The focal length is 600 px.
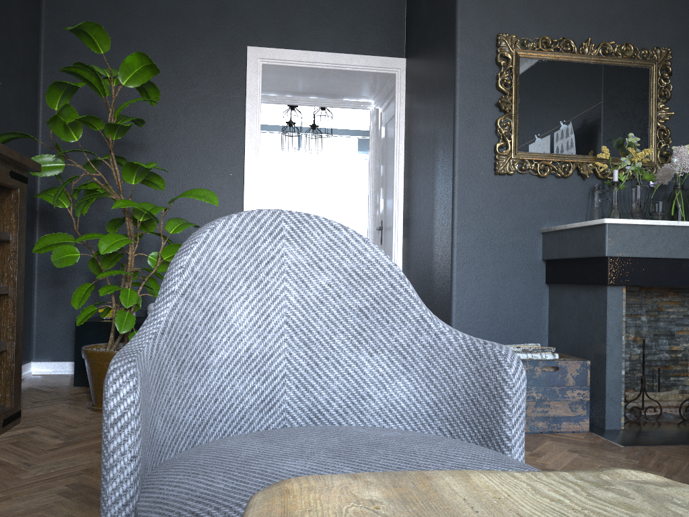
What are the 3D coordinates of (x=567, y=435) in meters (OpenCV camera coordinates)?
(0.99, 0.74, 2.64)

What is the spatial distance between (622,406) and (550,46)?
6.39 feet

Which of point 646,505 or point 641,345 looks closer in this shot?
point 646,505

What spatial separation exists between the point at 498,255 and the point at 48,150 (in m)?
3.00

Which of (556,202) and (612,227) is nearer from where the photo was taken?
(612,227)

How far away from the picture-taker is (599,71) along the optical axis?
3.34 metres

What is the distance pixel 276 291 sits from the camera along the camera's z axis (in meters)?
1.11

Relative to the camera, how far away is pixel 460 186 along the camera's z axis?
323 cm

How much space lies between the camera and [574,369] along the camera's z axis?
269 centimetres

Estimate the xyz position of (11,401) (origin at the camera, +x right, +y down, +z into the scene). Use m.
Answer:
(-1.44, 0.58, 2.58)

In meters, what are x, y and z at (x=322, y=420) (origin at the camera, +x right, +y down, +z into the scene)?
(-0.04, 0.29, 1.12)

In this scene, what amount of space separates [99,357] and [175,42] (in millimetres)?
2358

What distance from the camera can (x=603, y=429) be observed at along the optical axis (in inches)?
108

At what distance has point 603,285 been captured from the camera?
2784 millimetres

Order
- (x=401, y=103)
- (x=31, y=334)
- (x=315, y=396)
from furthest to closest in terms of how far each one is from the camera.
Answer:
(x=401, y=103) → (x=31, y=334) → (x=315, y=396)

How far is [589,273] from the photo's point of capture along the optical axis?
2867 millimetres

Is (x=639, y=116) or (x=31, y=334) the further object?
(x=31, y=334)

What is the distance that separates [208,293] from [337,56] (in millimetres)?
3602

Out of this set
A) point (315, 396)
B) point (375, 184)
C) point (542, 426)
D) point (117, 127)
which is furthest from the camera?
point (375, 184)

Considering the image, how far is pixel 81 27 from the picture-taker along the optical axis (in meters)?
2.89

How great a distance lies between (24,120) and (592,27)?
11.3ft

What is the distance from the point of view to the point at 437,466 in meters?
0.87

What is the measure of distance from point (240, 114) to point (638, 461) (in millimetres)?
3216
